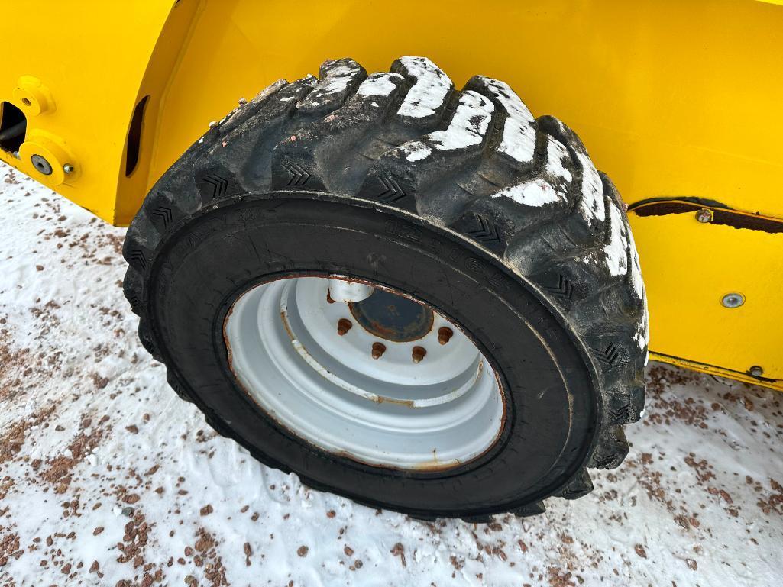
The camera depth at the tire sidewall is 1.00 m.
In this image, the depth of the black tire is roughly 0.97 m.
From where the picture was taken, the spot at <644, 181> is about 1.17 m away.
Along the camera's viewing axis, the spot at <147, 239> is 1.10 m out.
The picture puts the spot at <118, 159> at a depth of 1.21 m.
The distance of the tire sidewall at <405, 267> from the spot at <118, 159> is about 0.54 m.
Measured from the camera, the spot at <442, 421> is 1.33 m away.
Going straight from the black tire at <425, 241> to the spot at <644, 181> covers 0.42 m.
